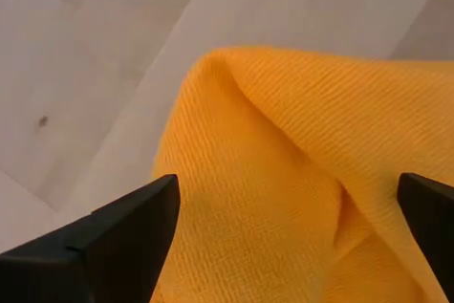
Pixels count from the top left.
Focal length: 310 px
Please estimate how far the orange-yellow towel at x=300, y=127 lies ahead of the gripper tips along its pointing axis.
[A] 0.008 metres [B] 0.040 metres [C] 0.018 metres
[C] 0.018 metres

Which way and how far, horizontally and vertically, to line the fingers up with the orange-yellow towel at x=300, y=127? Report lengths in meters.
Right 0.006 metres / up 0.018 metres.

